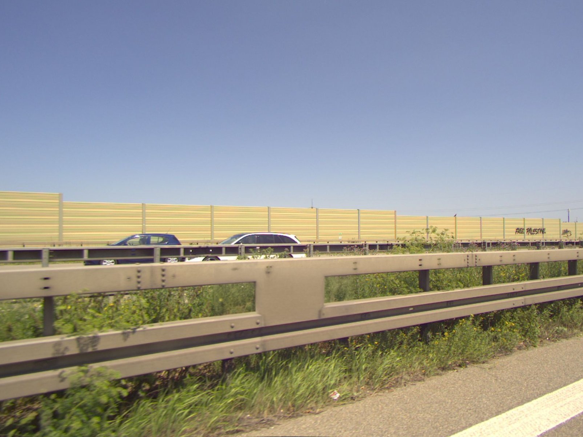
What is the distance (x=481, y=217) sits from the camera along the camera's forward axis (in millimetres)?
46035

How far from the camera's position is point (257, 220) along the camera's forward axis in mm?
30253

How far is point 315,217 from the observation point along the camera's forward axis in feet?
109

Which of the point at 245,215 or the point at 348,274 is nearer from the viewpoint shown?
the point at 348,274

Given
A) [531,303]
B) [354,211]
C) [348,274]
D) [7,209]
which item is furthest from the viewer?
[354,211]

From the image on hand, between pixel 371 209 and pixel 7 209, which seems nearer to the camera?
pixel 7 209

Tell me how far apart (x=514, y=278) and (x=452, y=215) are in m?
40.3

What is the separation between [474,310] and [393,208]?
1379 inches

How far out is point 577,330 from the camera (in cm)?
512

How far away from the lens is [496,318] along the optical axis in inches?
190

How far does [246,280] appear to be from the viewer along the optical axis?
311 cm

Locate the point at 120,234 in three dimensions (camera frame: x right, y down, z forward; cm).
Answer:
(-1182, 106, 2493)

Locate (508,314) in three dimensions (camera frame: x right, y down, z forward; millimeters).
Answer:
(2907, 1242, 4790)

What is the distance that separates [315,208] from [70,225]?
19.3 meters

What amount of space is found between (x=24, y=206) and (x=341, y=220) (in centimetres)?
2472

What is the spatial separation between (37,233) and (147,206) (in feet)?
21.8

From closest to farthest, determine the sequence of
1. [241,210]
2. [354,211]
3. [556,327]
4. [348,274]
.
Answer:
1. [348,274]
2. [556,327]
3. [241,210]
4. [354,211]

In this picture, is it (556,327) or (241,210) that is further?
(241,210)

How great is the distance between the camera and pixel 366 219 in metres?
36.4

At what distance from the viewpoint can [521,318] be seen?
483cm

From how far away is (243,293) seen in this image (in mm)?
4405

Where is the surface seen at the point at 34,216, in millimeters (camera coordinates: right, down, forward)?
(-16004, -125, 22475)

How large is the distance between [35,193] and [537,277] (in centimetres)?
2615
